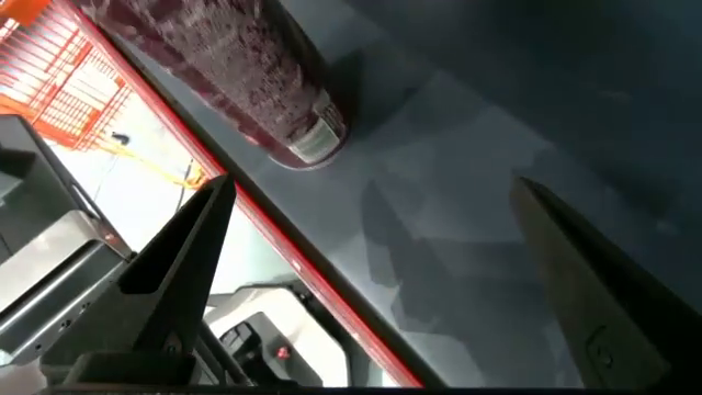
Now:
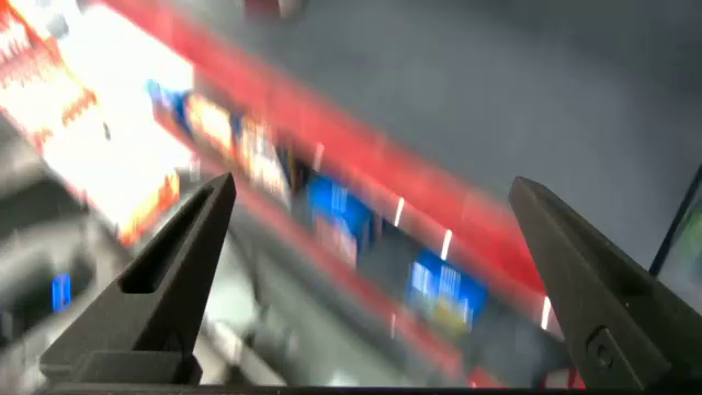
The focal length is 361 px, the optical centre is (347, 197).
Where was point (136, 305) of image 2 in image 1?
on the gripper
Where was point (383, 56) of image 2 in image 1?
[428, 232]
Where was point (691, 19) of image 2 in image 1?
out of view
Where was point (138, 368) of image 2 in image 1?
on the gripper
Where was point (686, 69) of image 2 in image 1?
out of view
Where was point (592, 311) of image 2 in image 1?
on the gripper
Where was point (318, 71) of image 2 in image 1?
[347, 250]
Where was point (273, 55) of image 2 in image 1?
[297, 216]
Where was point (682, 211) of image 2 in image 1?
out of view
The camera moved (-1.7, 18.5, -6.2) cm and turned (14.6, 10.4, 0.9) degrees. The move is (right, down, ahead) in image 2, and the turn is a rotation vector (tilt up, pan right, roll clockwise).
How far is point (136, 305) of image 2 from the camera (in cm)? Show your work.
Match in image 1: it moves with the camera, so can't triangulate
Depth ~ 7.3 cm
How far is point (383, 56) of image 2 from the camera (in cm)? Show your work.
Match in image 1: (428, 232)
Lens distortion: small
With the camera's turn undone = (428, 232) rotated by (-14.6, -10.4, -0.9) degrees = (365, 327)
Shift in y = 327 - 56 = 271 px
Pixels from centre = 327 - 197 = 130 px
Depth = (focal length * move down - pixels from centre * move ahead) / shift = (361 * 18.5 - 130 * (-6.2)) / 271 = (6678.5 - (-806)) / 271 = 7484.5 / 271 = 27.6 cm
